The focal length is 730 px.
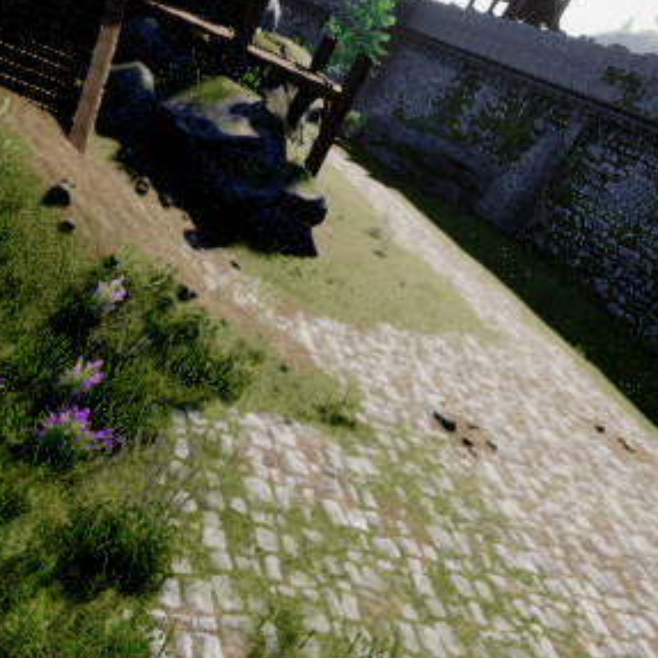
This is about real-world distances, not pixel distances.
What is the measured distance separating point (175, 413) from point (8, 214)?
371 cm

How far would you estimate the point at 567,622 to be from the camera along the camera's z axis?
1051 centimetres

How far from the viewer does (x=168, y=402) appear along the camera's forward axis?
32.5 feet

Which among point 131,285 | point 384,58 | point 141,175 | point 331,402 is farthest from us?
point 384,58

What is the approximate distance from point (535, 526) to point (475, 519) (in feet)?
4.21

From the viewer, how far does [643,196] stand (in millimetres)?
33668

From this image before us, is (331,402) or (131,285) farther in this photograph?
(331,402)

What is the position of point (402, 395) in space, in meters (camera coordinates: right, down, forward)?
(1.24, 1.13, 14.07)

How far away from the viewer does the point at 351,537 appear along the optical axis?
960cm

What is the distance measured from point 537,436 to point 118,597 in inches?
411

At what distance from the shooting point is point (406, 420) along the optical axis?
43.4ft

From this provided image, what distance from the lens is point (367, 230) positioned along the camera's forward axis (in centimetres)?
2423

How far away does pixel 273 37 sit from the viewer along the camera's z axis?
69.8ft

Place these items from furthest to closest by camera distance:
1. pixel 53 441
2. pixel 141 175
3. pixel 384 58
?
1. pixel 384 58
2. pixel 141 175
3. pixel 53 441

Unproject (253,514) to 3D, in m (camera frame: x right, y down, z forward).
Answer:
(-0.95, 2.12, 8.94)

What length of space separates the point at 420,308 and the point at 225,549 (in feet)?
39.5

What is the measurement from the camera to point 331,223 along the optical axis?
22.7 m

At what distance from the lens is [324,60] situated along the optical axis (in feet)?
65.5

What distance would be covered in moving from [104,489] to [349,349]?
7.39 m

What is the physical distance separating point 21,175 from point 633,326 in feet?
91.5

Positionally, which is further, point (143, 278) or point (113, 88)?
point (113, 88)

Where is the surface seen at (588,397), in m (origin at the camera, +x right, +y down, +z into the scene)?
(6.18, 1.52, 19.57)

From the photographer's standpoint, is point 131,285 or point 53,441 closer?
point 53,441
